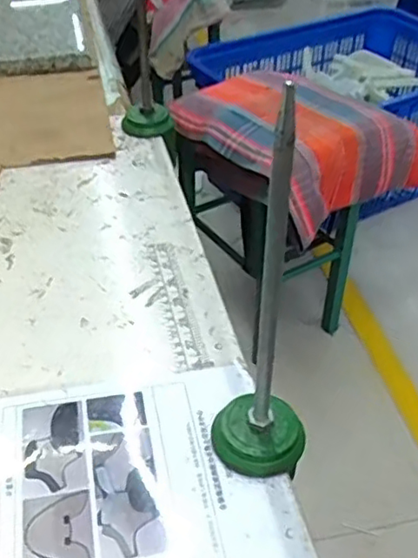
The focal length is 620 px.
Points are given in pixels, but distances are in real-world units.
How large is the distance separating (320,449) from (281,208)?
3.290 feet

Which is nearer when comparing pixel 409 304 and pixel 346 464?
pixel 346 464

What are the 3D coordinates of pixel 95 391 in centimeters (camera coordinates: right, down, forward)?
(-8.2, 8.1, 43.9)

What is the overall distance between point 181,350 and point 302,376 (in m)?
0.912

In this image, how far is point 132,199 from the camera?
62.9 centimetres

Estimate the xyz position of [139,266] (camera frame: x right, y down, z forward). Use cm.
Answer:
(-6.2, -1.0, 55.1)

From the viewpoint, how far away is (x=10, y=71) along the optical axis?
0.849 m

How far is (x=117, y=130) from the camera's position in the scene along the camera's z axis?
2.419 ft

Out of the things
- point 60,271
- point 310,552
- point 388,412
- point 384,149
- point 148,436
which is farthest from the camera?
point 388,412

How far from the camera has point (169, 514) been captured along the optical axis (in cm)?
36.9

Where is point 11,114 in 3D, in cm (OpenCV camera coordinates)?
(-24.4, -20.2, 77.9)

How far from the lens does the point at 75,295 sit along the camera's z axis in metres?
0.521

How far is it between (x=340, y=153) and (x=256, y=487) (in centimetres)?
82.1

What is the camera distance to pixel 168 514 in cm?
36.9

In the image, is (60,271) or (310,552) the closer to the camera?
(310,552)

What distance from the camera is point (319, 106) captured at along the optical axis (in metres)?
1.206

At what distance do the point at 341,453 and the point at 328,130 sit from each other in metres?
0.619

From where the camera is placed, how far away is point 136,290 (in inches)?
20.73

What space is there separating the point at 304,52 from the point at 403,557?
143.2 cm

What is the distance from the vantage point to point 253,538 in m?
0.358

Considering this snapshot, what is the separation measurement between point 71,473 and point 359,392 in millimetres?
1056

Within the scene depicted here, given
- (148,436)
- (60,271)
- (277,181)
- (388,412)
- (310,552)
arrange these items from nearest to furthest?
(277,181) → (310,552) → (148,436) → (60,271) → (388,412)

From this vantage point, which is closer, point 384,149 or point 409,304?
point 384,149
